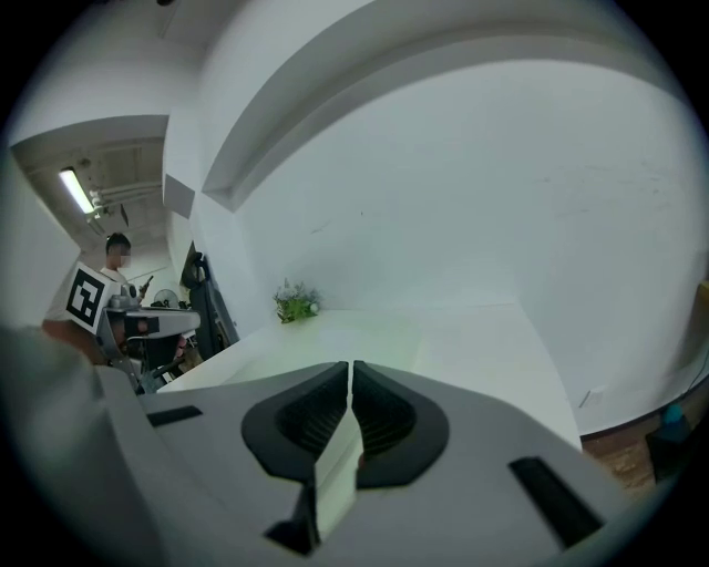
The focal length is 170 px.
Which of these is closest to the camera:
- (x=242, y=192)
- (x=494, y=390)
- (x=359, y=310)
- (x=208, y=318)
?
(x=494, y=390)

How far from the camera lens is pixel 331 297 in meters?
0.579

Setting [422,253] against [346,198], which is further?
[346,198]

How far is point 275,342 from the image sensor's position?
1.537 ft

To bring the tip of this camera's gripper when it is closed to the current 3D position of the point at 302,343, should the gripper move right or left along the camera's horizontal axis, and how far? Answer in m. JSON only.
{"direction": "left", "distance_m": 0.136}

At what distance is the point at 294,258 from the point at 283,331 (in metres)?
0.275

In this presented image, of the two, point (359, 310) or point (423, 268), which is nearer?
point (423, 268)

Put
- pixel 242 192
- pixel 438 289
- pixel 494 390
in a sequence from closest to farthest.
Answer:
pixel 494 390, pixel 438 289, pixel 242 192

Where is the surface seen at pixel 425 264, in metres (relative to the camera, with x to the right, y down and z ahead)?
(0.170, -0.040, 0.385)

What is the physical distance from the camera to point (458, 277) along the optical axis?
353 mm

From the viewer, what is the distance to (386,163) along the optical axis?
351 mm

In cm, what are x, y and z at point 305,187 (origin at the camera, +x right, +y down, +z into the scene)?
(-16.3, -30.3, 49.3)

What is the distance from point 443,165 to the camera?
293 mm

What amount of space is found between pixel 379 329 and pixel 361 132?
20.06 inches

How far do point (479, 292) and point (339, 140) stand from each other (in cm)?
53.7

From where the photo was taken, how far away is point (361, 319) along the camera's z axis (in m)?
0.474

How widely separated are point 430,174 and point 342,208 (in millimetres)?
244

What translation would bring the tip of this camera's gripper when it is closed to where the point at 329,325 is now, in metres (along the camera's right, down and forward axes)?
(-0.072, 0.083, 0.392)

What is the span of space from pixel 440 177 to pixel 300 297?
542 mm

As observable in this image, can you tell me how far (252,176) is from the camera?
2.029 feet

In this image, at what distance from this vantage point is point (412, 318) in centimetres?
40.0

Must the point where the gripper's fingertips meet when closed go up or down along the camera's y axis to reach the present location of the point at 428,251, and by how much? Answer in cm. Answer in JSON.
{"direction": "up", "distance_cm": 12.1}

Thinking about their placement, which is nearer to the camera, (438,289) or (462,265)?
(462,265)

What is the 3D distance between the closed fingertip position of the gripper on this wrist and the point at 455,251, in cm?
35.0

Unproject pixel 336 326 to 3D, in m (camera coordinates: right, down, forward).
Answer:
(-0.056, 0.133, 0.479)

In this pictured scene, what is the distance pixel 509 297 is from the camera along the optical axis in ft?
0.989

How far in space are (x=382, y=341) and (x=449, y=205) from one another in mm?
332
